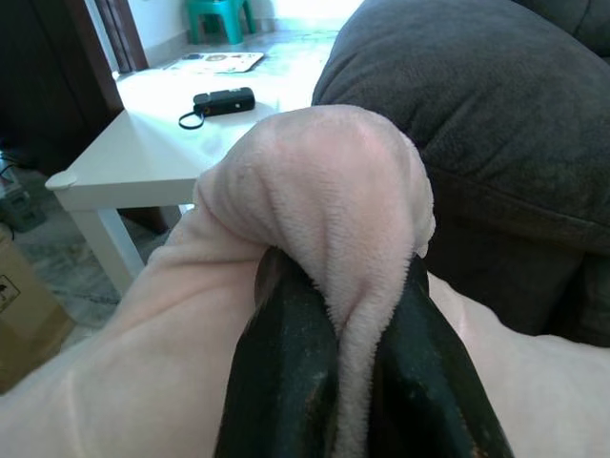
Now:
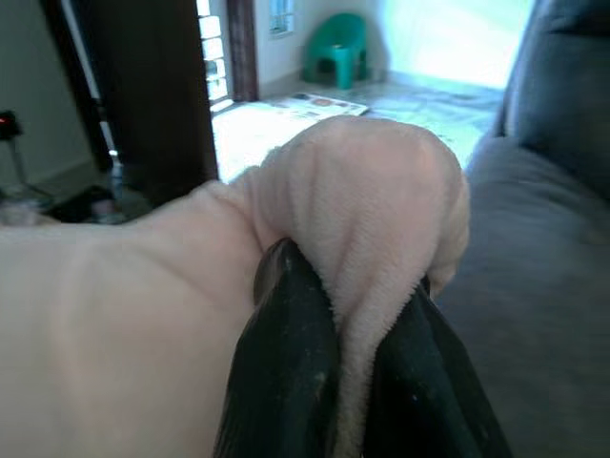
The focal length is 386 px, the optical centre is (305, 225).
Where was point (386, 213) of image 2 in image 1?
moved
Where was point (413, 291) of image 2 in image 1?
on the gripper
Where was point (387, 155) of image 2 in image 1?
moved
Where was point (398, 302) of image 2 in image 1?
on the gripper
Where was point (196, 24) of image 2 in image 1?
out of view
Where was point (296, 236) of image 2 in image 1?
moved
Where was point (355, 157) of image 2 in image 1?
moved
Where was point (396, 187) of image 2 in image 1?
moved
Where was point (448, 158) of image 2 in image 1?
on the gripper
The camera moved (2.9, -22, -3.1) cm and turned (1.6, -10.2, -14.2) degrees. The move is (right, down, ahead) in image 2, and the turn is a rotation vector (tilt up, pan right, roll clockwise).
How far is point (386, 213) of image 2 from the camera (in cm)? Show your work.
In image 1: it moved, so can't triangulate
Estimated depth ≈ 6.7 cm
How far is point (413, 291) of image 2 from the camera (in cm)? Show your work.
In image 1: it moves with the camera, so can't triangulate
Estimated depth ≈ 6.6 cm
